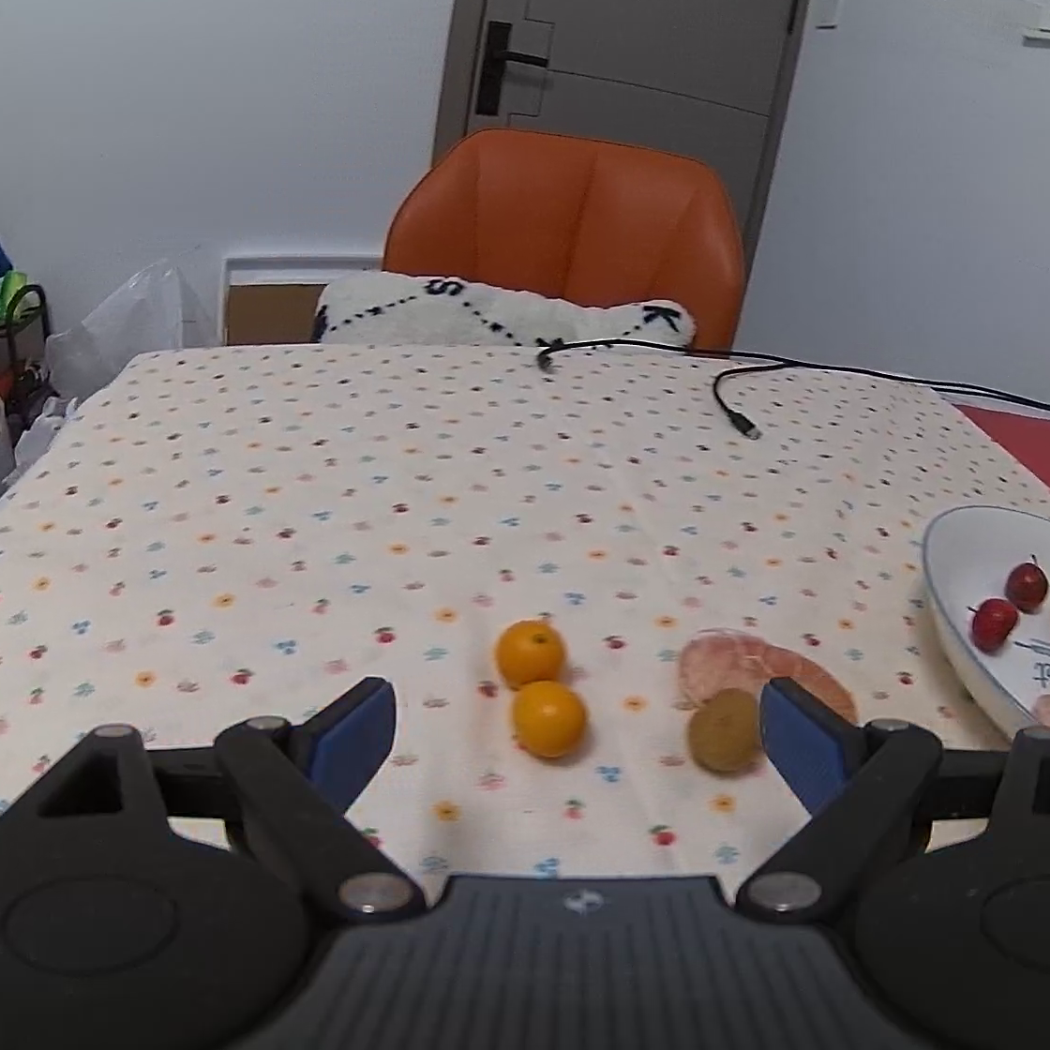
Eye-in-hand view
Operator: Would the small red fruit at (997, 618) survive a crop that discards the right half of the image?
Options: yes | no
Robot: no
Operator: To push the small red fruit at (997, 618) toward the orange fruit at (548, 715), which side of the small red fruit at (997, 618) does my hand go on, left or right, from the camera's view?
Options: left | right
Robot: right
Operator: Would a gripper entering from the right border of the photo reach the white plate at (970, 546) sooner than one entering from the left border?
Options: no | yes
Robot: yes
